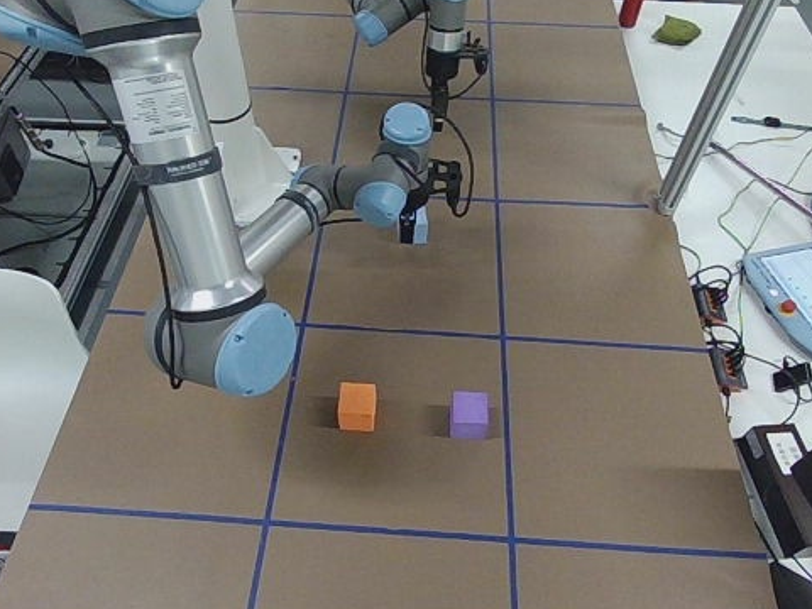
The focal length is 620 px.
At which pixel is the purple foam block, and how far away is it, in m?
(471, 408), 1.071 m
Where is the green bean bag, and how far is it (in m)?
(674, 31), 2.037 m
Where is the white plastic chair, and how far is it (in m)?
(17, 337), 1.535 m
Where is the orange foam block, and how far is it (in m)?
(357, 403), 1.071 m
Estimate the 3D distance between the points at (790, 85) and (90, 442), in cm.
216.3
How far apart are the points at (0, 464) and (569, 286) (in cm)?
138.3
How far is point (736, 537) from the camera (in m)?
1.001
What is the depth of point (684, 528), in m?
1.011
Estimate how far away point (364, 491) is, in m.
1.048
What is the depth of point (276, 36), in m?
1.867
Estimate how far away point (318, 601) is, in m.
0.948
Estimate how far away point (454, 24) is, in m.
1.296
